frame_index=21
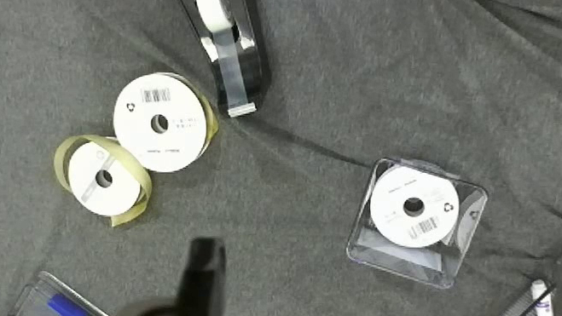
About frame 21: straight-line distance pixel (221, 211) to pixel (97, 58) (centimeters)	20.8
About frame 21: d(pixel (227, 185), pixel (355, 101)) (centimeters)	16.5
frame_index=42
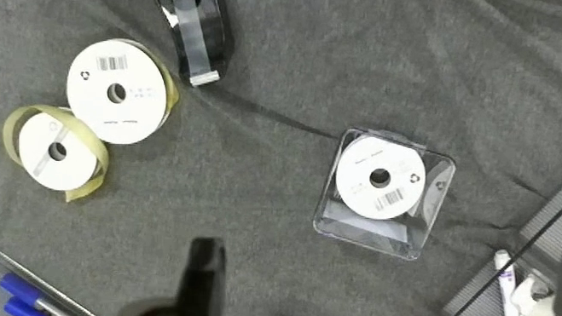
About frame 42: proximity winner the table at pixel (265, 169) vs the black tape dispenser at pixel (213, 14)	black tape dispenser
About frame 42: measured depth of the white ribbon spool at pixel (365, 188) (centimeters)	59.2
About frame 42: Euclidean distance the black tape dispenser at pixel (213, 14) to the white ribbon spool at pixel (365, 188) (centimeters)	21.1
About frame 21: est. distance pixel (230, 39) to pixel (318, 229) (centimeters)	22.0
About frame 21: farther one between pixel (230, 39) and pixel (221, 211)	pixel (221, 211)
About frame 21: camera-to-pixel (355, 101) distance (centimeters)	61.5
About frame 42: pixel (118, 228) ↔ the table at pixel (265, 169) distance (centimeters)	18.2
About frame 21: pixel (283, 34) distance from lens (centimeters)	61.1
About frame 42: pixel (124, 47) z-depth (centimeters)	59.9
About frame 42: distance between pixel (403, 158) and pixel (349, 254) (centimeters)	13.0
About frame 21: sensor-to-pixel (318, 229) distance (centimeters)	66.0
